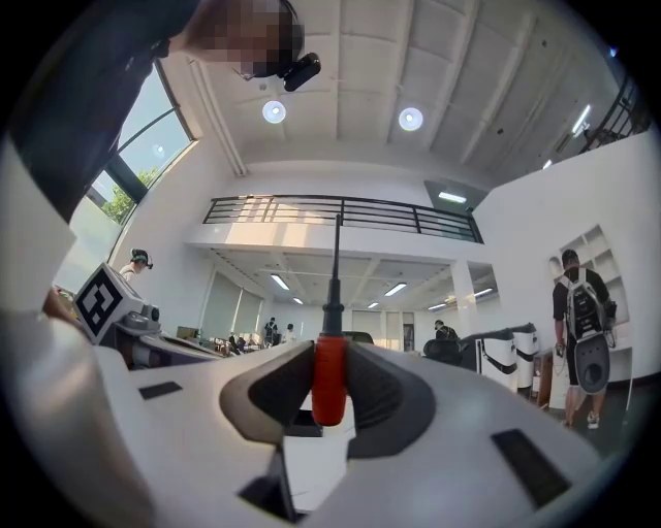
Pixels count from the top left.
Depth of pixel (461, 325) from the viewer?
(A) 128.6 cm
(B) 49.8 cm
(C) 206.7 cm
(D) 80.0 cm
(C)
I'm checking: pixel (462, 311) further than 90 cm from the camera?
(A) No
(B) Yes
(B)
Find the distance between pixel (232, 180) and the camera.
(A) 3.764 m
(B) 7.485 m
(A)
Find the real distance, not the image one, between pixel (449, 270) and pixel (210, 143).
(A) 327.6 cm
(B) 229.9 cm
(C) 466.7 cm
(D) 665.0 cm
(D)
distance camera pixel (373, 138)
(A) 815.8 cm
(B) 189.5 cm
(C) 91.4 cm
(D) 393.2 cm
(D)
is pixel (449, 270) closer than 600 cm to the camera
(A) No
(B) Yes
(B)
